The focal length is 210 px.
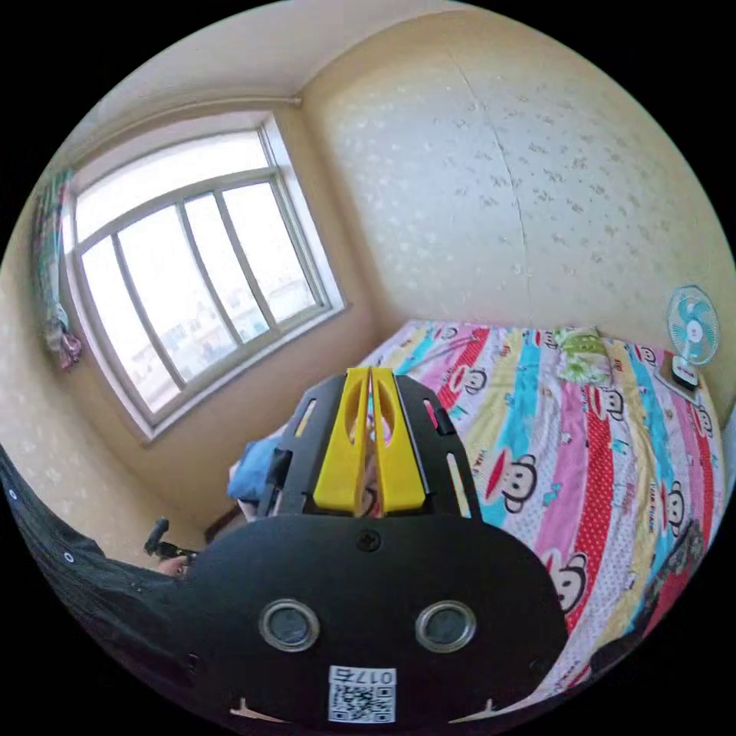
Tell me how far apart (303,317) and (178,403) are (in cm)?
157.6

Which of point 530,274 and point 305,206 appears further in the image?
point 305,206

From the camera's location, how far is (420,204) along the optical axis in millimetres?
1426

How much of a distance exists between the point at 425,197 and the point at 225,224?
185.0cm

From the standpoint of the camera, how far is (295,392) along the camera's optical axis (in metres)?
2.190

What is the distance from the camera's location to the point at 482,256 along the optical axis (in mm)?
1377

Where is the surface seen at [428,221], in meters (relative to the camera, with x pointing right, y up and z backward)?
(0.542, 1.300, -1.489)

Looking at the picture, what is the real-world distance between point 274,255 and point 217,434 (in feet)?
6.231

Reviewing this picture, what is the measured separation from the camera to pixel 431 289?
1884 millimetres

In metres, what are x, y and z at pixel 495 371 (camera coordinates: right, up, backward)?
(0.829, 0.030, -1.202)

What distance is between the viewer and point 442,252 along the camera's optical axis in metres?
1.585

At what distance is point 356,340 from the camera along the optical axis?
255.5 cm

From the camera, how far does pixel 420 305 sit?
6.804 feet

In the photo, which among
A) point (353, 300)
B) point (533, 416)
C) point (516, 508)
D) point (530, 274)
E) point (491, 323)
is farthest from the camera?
point (353, 300)

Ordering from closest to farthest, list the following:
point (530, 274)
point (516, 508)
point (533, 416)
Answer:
point (516, 508)
point (533, 416)
point (530, 274)

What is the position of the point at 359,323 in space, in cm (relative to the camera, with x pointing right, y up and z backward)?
(-4.9, 63.8, -252.9)

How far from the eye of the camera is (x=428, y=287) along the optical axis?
6.190 feet

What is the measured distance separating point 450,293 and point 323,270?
1.363 m

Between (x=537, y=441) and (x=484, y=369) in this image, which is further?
(x=484, y=369)

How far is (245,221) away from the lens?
1633 mm

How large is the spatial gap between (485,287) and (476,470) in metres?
1.440

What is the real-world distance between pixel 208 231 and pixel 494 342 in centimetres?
269.6

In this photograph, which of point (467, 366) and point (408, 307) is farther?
point (408, 307)
